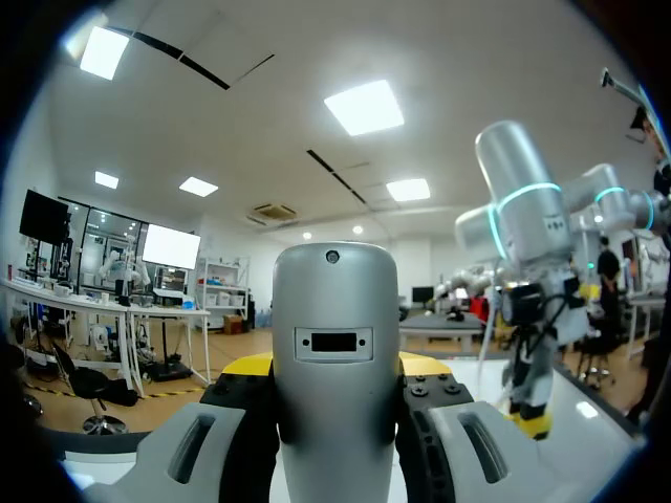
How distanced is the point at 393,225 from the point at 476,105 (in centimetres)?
336.1

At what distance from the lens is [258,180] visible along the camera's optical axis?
3.151 m

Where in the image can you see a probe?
(336,315)

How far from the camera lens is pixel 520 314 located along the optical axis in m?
0.167

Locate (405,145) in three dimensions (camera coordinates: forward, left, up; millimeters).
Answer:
(2302, -762, 1351)

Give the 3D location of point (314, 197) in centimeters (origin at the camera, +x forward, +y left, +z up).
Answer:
(378.0, 46.8, 108.5)

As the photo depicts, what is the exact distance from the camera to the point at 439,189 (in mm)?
3225

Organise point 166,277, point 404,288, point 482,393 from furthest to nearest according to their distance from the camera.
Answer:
1. point 404,288
2. point 166,277
3. point 482,393

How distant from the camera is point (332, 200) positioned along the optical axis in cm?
390.0

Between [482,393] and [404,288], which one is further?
[404,288]

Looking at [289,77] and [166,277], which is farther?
[166,277]

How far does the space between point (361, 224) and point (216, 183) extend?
121.40 inches

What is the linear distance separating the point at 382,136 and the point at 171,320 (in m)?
3.041

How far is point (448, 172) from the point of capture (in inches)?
107.45

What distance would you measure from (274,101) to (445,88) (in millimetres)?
1592

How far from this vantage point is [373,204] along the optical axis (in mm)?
3994

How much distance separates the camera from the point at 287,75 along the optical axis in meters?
1.380

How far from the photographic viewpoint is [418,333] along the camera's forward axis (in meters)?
1.516
